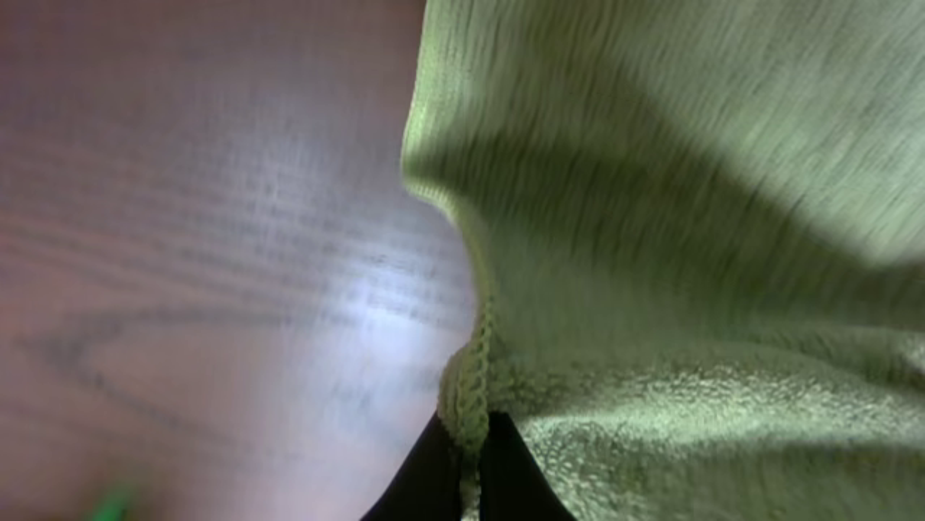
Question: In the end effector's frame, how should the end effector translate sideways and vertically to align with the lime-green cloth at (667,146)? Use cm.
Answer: The in-plane displacement from the gripper axis to the lime-green cloth at (667,146) amounts to 5.6 cm to the right and 4.4 cm up.

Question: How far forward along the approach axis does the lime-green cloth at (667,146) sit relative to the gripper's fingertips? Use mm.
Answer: I'd say 59 mm.

